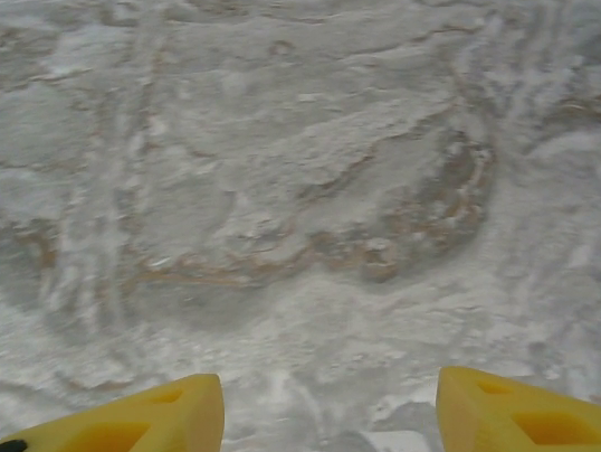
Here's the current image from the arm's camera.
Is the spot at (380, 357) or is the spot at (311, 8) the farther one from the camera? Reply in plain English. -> My answer is the spot at (311, 8).
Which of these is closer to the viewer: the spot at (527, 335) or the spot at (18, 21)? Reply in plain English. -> The spot at (527, 335), I think.
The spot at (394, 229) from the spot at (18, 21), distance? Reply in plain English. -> Somewhere around 26.3 centimetres.
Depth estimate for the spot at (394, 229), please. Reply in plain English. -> I'd say 23.8 centimetres.
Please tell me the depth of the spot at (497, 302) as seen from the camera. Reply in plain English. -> Depth: 22.7 centimetres.
